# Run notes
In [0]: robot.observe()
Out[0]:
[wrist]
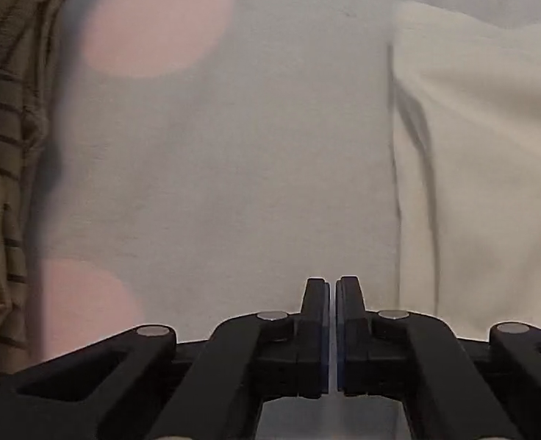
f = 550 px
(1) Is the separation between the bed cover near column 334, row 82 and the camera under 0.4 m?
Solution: Yes
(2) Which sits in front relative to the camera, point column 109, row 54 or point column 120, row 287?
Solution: Point column 120, row 287
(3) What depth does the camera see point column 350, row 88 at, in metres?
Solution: ~0.210 m
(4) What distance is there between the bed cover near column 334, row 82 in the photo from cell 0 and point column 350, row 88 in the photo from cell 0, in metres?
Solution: ~0.008 m
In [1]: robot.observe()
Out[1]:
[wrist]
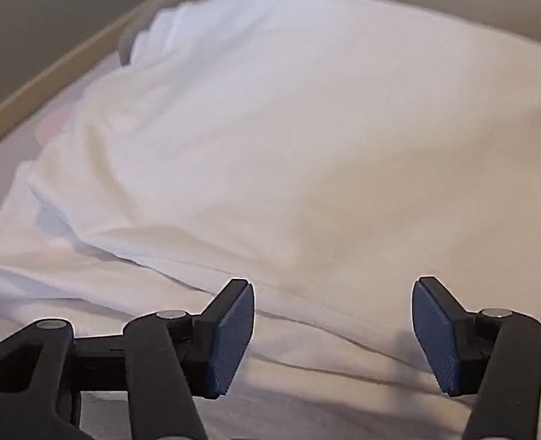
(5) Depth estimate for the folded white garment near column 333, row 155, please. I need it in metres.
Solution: ~0.248 m
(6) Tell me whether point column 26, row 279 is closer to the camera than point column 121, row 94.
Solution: Yes
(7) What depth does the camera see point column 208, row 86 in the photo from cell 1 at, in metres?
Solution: ~0.293 m
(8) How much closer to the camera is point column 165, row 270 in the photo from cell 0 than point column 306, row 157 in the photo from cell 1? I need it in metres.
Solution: 0.064 m
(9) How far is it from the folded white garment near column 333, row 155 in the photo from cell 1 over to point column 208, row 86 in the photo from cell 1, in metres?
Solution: ~0.089 m
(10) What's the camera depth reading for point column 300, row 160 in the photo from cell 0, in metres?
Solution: ~0.198 m
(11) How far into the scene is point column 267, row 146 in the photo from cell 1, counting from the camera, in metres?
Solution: ~0.257 m
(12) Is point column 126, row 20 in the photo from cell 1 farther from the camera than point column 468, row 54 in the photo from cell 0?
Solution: Yes
